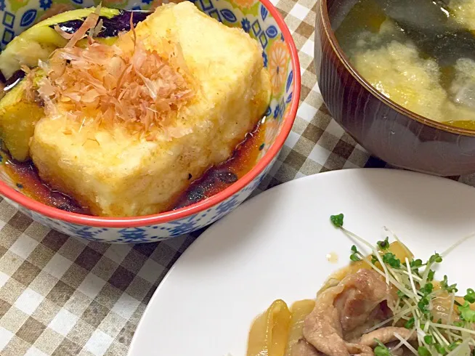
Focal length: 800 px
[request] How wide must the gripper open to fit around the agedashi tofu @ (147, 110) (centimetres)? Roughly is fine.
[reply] 8 cm or so.
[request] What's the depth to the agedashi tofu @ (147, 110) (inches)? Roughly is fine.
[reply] Its depth is about 13 in.
